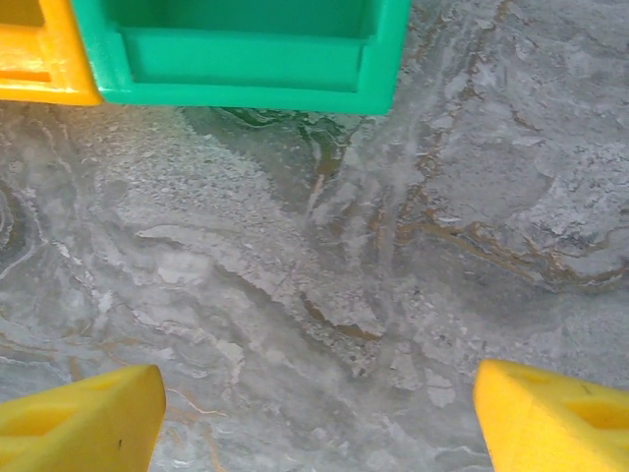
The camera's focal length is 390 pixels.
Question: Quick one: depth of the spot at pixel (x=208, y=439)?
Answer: 0.159 m

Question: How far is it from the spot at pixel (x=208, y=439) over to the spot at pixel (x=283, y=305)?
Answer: 0.063 m

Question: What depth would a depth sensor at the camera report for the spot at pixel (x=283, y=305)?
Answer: 0.171 m

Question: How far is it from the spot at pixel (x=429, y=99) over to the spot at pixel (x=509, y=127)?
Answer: 0.042 m

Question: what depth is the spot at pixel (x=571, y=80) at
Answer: 0.196 m

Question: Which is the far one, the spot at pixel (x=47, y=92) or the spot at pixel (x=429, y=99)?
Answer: The spot at pixel (x=429, y=99)

